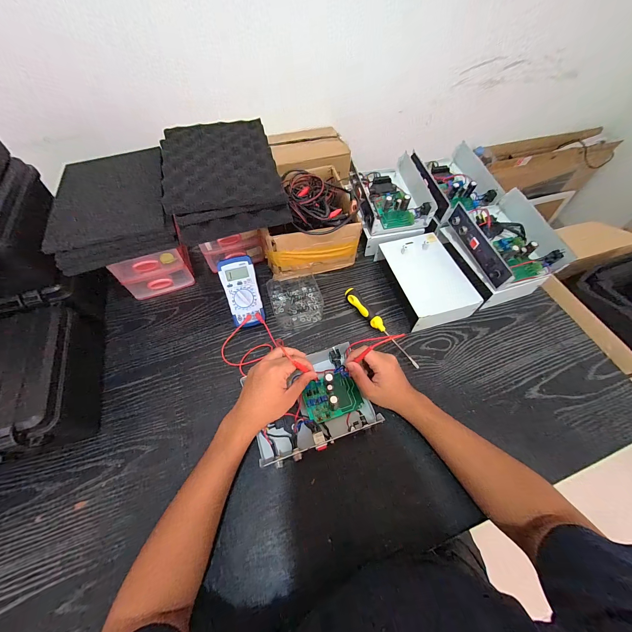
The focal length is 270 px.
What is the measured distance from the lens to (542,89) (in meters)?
1.12

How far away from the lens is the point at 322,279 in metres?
0.65

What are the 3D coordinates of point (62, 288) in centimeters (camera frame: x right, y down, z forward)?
(-46.3, -5.0, 49.1)

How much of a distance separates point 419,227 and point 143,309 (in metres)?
0.66

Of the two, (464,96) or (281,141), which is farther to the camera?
(464,96)

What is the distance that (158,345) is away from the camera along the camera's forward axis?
0.55 meters

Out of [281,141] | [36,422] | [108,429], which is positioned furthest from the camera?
[281,141]

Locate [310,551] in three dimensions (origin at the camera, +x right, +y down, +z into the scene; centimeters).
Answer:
(-0.8, 34.4, 39.4)

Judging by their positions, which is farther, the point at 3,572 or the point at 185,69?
the point at 185,69

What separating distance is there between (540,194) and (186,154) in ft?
5.83

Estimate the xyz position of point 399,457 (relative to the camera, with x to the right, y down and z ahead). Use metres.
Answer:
(0.137, 0.232, 0.442)

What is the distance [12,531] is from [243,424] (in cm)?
38.8

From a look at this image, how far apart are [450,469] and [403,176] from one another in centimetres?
66.9

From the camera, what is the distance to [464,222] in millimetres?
575

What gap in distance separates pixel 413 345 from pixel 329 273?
257mm

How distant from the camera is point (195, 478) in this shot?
1.169ft

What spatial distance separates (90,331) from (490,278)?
0.82 metres

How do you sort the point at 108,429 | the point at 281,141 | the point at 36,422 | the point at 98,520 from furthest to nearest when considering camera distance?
1. the point at 281,141
2. the point at 108,429
3. the point at 98,520
4. the point at 36,422

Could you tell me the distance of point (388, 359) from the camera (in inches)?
17.28

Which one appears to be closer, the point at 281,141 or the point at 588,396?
the point at 588,396

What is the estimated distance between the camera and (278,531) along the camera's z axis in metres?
0.40

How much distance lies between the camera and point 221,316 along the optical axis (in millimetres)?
593

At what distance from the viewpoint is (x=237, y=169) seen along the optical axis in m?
0.50
